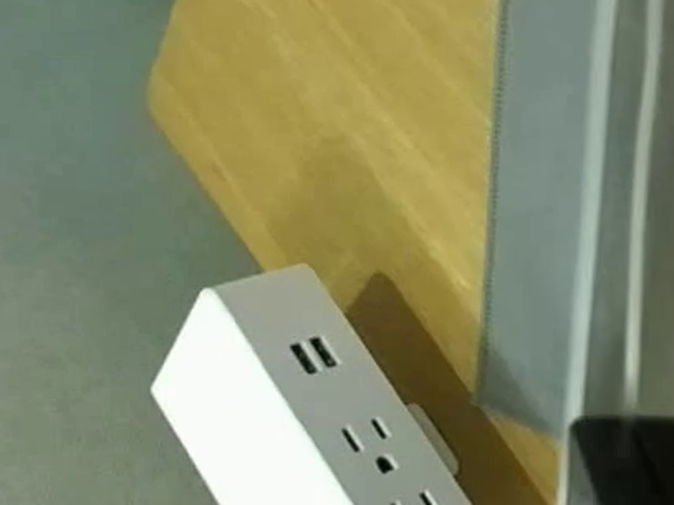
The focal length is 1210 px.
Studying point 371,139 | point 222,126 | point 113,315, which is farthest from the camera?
point 113,315

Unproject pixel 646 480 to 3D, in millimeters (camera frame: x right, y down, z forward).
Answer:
(38, 28, 143)

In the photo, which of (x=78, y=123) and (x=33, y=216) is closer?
(x=33, y=216)

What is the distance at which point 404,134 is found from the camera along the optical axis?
0.46 metres

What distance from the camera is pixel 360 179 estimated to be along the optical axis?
0.49 metres

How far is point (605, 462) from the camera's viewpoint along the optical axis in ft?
0.49

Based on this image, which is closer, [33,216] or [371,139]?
[371,139]

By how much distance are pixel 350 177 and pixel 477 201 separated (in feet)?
0.24

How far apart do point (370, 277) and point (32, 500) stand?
7.36 inches

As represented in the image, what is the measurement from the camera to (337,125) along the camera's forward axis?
0.49 meters

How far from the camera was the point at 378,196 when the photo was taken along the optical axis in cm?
48.4

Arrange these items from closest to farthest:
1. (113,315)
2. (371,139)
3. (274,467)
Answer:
1. (274,467)
2. (371,139)
3. (113,315)

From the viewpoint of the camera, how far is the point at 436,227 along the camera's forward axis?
0.46 meters

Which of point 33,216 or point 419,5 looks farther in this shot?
point 33,216

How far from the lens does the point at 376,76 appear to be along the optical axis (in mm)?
470

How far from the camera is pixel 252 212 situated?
0.56 m

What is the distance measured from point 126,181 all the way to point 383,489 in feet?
1.11

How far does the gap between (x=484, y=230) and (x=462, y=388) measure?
0.07m

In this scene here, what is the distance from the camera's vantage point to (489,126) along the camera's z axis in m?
0.43

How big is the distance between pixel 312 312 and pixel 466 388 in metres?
0.07

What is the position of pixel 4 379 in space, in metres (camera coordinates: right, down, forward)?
(-0.157, 0.061, 0.583)

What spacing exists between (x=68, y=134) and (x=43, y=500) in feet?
0.77

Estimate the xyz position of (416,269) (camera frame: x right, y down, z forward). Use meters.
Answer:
(0.031, 0.007, 0.476)
